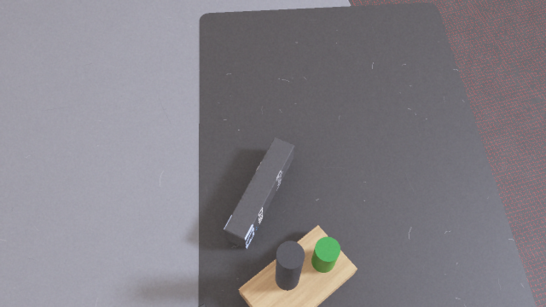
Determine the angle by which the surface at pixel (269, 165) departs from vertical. Around 90 deg
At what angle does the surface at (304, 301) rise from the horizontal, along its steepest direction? Around 0 deg
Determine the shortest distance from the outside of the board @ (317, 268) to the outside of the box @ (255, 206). Around 2.5 cm
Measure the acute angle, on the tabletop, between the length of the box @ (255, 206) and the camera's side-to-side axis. Around 64 deg
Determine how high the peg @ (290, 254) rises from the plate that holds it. Around 6.5 cm
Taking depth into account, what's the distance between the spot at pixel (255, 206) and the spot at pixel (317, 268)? Around 7.0 cm
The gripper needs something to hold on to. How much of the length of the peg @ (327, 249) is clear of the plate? Around 3.2 cm
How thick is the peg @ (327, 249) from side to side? Around 1.9 cm
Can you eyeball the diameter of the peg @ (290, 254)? Around 1.9 cm
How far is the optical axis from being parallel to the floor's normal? Around 28 deg
